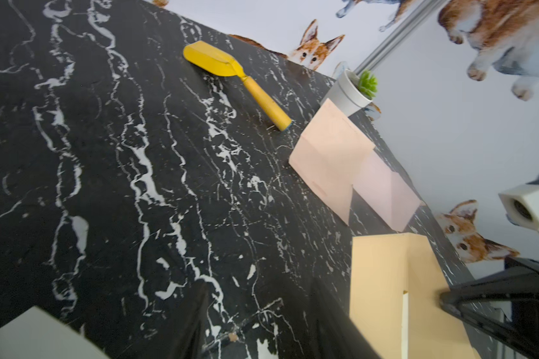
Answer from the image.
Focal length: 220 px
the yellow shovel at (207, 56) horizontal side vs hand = Left.
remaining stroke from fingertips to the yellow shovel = 298 millimetres.
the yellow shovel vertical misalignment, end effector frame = Up: 80 millimetres.
